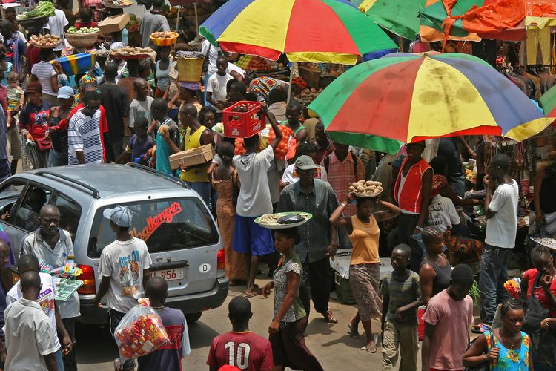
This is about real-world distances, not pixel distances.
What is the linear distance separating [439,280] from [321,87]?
6.90 meters

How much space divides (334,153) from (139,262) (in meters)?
3.27

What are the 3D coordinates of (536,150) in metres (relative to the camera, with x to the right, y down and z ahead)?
(3.20, -0.44, 11.67)

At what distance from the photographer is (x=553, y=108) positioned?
9867 millimetres

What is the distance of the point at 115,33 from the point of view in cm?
1886

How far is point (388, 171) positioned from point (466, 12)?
2.83m

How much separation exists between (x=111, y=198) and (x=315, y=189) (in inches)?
80.3

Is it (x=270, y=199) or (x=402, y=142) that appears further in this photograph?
(x=270, y=199)

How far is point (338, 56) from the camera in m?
11.6

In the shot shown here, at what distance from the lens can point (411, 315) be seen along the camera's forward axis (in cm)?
811

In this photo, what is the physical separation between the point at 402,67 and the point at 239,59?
22.4 ft

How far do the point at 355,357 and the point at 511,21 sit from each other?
4.80m

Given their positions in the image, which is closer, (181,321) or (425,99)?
(181,321)

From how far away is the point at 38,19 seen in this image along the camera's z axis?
18421mm

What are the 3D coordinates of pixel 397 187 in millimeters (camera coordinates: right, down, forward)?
(1267, 20, 10020)

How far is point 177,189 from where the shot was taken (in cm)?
917

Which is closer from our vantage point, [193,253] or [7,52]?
[193,253]

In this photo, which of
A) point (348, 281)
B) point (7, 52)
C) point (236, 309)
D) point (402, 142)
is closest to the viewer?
point (236, 309)

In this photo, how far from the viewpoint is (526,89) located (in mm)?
12611

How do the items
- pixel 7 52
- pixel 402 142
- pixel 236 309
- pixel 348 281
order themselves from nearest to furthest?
1. pixel 236 309
2. pixel 402 142
3. pixel 348 281
4. pixel 7 52

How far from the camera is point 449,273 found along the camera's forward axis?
26.2 ft

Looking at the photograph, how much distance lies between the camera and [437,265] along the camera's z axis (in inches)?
314

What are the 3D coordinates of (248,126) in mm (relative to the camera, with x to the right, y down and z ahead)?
(-321, -647, 10428)
